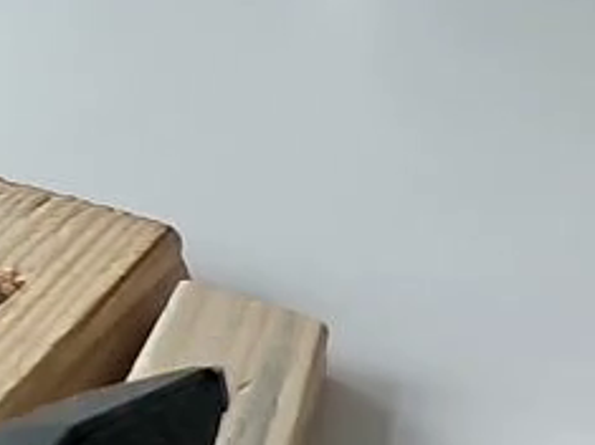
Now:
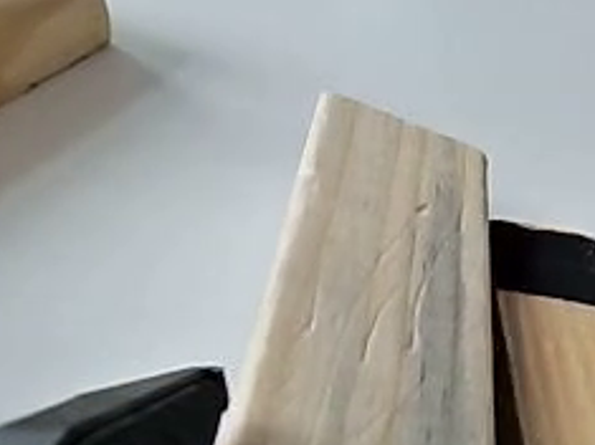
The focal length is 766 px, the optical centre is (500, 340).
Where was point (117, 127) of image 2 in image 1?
hidden
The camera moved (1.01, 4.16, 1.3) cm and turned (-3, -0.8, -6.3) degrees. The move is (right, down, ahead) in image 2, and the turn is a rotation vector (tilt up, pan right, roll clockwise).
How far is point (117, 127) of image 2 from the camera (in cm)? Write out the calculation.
Match in image 1: hidden, so can't triangulate
Depth by eye ~ 16.9 cm
